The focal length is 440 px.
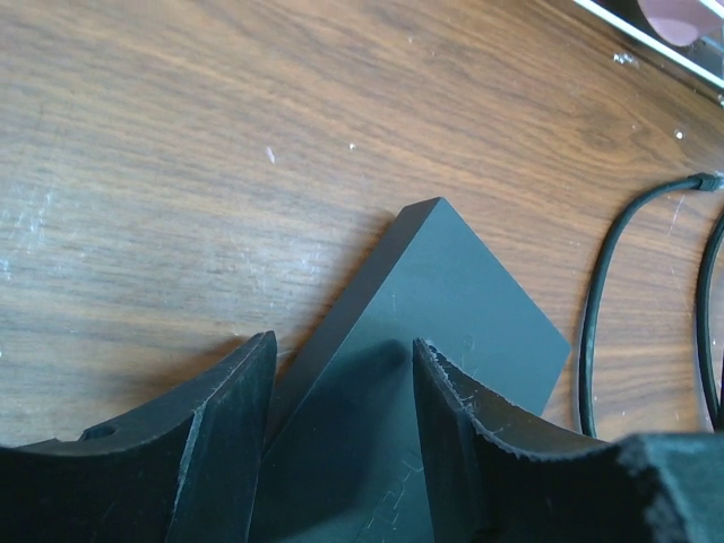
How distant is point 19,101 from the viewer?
0.133 meters

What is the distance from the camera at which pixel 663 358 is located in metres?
0.278

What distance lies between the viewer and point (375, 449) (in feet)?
0.488

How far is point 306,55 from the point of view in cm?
17.9

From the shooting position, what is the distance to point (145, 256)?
146mm

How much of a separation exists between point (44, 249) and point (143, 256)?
2.7 cm

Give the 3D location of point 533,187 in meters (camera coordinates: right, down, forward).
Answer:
(0.087, -0.047, 0.234)

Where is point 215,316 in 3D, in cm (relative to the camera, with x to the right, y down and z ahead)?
(-5.4, 1.4, 15.5)

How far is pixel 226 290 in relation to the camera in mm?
157

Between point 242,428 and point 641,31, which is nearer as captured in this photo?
point 242,428

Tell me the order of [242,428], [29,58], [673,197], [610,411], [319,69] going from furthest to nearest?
1. [673,197]
2. [610,411]
3. [319,69]
4. [29,58]
5. [242,428]

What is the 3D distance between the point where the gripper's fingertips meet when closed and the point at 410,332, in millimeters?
25

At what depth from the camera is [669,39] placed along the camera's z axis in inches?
10.52

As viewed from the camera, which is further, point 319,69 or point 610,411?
point 610,411

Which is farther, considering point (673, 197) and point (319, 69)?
point (673, 197)

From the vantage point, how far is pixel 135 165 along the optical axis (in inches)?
5.76

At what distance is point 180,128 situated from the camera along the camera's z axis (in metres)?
0.154

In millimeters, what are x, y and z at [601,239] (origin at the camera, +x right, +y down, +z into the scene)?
(137, -21, 258)

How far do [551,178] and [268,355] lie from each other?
0.614ft

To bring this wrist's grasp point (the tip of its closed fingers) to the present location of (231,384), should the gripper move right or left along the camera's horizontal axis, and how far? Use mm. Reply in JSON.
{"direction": "left", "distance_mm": 23}

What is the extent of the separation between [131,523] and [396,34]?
207mm

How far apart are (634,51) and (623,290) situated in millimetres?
160

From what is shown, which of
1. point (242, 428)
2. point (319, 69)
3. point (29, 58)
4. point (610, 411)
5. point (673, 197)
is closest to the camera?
point (242, 428)

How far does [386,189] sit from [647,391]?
8.30 inches

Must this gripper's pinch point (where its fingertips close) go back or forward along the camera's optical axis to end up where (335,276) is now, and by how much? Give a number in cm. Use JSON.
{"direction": "forward", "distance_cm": 2.9}

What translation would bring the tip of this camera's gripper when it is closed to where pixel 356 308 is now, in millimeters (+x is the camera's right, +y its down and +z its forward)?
(4, -13, 6)

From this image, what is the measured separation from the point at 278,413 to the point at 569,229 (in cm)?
18.8
